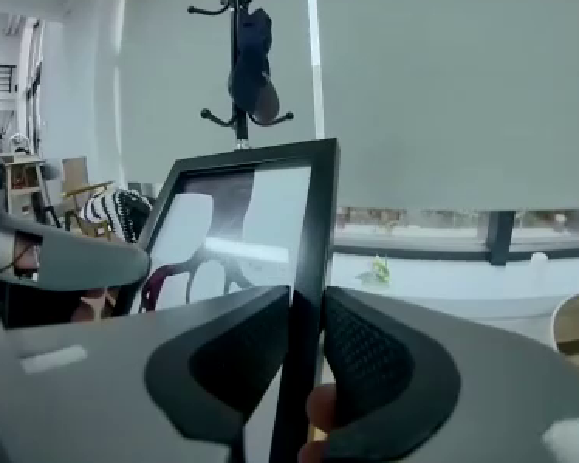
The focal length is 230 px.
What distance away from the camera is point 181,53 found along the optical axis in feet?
3.66

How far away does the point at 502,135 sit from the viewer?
2.102 feet

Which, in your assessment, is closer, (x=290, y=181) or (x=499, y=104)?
(x=290, y=181)

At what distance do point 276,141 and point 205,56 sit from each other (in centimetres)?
69.4

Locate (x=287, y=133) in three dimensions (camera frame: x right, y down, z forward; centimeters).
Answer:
(-1.5, -44.9, 101.9)

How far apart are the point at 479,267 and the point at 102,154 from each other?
2.62 m

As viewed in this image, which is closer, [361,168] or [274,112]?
[274,112]

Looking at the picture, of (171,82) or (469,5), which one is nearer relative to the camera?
(469,5)

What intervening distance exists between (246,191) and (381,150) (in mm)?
882

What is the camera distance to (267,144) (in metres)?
1.08

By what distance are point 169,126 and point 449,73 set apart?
5.218 feet

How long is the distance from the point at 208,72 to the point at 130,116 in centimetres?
91.0

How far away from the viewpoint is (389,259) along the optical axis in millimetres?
1104

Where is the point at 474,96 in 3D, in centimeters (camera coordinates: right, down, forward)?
(71.1, -47.9, 63.3)

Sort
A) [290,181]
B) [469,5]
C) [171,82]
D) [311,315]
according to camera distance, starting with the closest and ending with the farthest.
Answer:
1. [311,315]
2. [290,181]
3. [469,5]
4. [171,82]

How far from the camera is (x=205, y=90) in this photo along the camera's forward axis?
44.52 inches

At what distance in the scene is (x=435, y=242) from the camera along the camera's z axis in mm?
1051

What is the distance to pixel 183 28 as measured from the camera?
104.8 cm

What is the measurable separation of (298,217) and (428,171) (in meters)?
0.91

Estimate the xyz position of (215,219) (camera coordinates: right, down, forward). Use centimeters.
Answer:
(-5.0, -0.7, 15.7)

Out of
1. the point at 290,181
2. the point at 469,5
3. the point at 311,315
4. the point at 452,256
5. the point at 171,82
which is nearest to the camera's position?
the point at 311,315

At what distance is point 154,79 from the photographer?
1.28m

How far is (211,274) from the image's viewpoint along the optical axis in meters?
0.15
